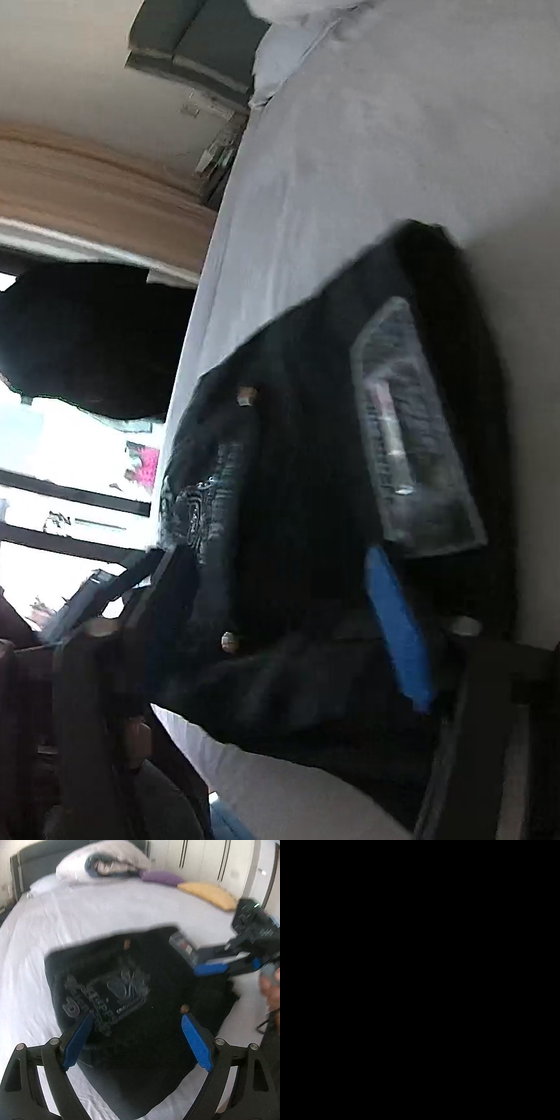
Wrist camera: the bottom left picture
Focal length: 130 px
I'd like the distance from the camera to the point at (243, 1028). 15.9 centimetres
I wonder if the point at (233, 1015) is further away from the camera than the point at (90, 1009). yes
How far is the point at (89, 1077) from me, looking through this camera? 10.3 centimetres
